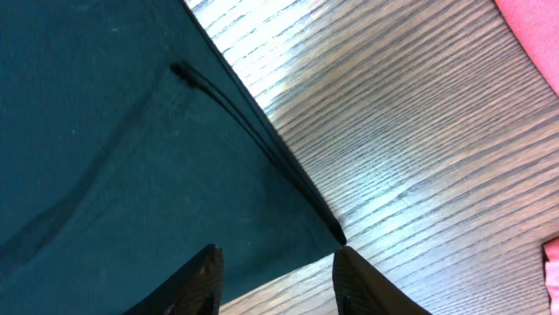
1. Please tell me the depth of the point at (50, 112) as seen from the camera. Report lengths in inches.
Roughly 7.5 inches.
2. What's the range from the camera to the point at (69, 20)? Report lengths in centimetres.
That's 16.6 centimetres.
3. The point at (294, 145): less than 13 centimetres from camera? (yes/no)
no
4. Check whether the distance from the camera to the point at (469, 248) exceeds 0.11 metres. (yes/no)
yes
